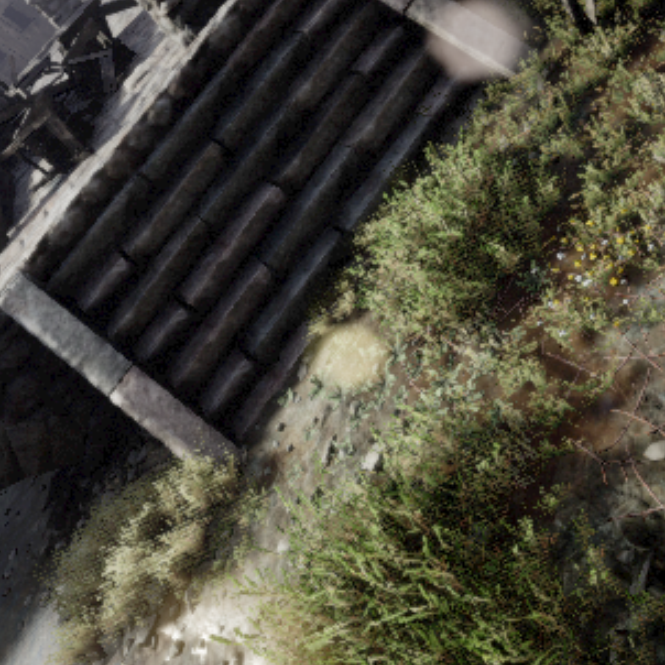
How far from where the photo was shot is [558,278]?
3859 mm

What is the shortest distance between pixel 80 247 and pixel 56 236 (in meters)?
0.22

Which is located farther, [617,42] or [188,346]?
[188,346]

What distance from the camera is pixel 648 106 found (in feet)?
12.9

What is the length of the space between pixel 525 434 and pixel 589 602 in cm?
88

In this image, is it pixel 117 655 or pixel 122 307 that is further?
pixel 122 307

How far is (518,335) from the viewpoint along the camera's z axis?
3.85 meters

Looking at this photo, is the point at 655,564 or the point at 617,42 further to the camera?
the point at 617,42

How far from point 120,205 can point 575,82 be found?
3.58 meters

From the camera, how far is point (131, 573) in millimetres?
5213

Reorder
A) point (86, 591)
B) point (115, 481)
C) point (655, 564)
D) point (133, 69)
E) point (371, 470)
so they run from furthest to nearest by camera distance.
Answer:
point (133, 69)
point (115, 481)
point (86, 591)
point (371, 470)
point (655, 564)

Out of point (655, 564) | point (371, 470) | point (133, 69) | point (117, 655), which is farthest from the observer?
point (133, 69)

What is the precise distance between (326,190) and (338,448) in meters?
1.97

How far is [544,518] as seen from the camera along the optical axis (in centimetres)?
328

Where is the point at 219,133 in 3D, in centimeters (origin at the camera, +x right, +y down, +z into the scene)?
(-89, -162, 556)

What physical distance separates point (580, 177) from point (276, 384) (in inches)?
104

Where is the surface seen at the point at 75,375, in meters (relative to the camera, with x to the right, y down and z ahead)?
(-2.07, 0.29, 6.19)

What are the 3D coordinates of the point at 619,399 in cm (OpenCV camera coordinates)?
(135, 30, 326)

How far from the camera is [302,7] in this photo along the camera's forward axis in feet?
18.3

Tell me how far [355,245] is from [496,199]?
117 centimetres

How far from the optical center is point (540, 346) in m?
3.74

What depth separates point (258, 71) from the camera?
18.7ft

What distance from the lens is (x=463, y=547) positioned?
345 cm
